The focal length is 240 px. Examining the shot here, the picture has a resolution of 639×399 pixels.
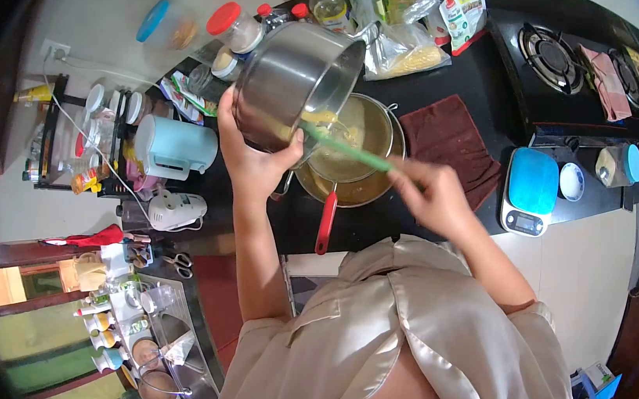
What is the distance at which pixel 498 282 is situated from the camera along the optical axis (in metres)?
0.250

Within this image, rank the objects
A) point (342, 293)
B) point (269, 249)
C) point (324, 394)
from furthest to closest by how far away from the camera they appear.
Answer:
point (269, 249) → point (342, 293) → point (324, 394)

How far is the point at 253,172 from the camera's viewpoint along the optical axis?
0.272 m

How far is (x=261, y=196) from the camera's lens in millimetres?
291

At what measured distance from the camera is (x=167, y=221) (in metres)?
0.630

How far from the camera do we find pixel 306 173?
51.8cm

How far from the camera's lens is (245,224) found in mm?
304

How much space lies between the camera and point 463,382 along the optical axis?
0.129 m

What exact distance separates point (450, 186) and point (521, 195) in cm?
32.4

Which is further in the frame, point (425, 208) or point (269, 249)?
point (269, 249)

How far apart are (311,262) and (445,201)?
48.85 inches

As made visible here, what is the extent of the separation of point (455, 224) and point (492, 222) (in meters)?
0.296

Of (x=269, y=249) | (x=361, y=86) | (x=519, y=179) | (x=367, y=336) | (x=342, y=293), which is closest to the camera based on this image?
(x=367, y=336)

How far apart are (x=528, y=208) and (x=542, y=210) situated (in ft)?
0.144

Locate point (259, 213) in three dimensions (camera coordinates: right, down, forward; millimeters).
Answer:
(-76, 17, 300)

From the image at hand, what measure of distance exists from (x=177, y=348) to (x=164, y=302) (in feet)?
0.772

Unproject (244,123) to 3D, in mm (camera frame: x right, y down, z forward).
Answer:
(-90, -90, 269)

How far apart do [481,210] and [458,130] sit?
0.196 metres

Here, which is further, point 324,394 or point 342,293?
point 342,293

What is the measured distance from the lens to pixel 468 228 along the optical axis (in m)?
0.263

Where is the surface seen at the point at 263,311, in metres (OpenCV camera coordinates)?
(-0.085, 0.164, 0.323)

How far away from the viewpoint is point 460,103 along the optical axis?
0.474 m

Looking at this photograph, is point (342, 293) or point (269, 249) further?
point (269, 249)
